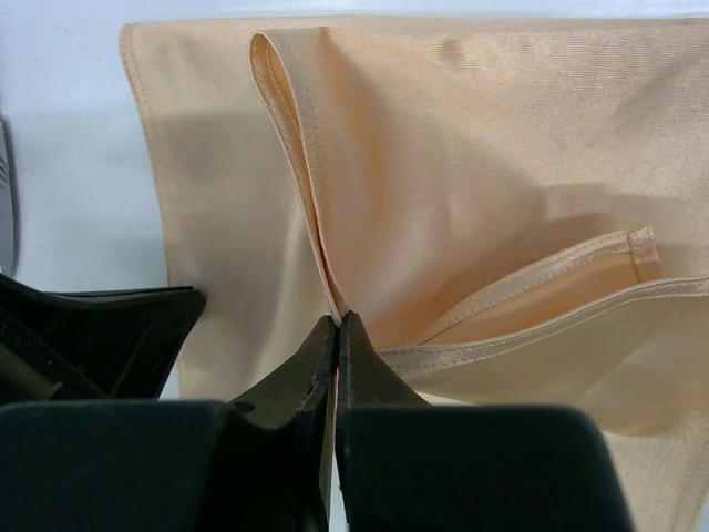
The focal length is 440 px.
how far away is pixel (628, 371) from the camera in this shot -> About 7.9 inches
Tell me the distance between pixel (244, 20) and the napkin at (476, 166). -> About 5.0 inches
Let me check the distance from pixel (409, 53) to pixel (628, 371). -> About 6.9 inches
Is the separation between pixel (244, 20) and the camera under 20 inches? -> Yes
I need to know which is nearer the camera, pixel (519, 39) or pixel (667, 458). -> Pixel (519, 39)
Pixel (383, 102) and pixel (667, 458): distance? -> About 8.6 inches
Not the pixel distance, the real one: how far is pixel (519, 39) from pixel (667, 218)? -> About 3.9 inches
